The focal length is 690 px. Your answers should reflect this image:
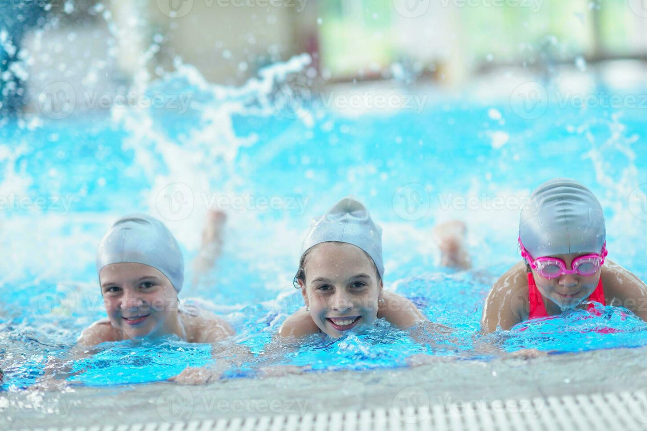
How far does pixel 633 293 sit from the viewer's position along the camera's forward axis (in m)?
3.45

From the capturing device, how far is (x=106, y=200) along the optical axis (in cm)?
874

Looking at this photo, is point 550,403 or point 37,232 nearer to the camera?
point 550,403

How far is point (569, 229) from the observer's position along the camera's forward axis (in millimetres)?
3100

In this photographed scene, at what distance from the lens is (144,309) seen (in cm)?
353

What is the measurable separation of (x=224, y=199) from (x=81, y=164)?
9.04 ft

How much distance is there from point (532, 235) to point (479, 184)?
5.09 meters

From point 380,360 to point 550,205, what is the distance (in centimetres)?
106

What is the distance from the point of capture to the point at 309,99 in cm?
1367

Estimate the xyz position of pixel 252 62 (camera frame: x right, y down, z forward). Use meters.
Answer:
(-1.74, -3.74, 16.95)

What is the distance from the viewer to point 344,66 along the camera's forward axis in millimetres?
19284

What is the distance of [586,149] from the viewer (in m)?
8.58

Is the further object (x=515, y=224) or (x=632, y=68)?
(x=632, y=68)

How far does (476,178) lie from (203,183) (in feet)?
10.8

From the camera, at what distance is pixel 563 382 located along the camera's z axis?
256 centimetres

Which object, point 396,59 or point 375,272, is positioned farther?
point 396,59

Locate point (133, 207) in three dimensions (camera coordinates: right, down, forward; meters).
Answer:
(-2.32, -0.09, 8.49)

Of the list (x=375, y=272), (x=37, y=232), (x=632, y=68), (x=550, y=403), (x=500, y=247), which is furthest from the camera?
(x=632, y=68)

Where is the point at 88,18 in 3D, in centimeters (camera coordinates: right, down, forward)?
(-547, -458, 1617)

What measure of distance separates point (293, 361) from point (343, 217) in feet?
2.53

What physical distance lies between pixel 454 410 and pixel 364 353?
79 centimetres

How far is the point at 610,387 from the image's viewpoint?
2.49 meters

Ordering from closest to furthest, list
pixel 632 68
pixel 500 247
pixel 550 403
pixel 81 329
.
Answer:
1. pixel 550 403
2. pixel 81 329
3. pixel 500 247
4. pixel 632 68
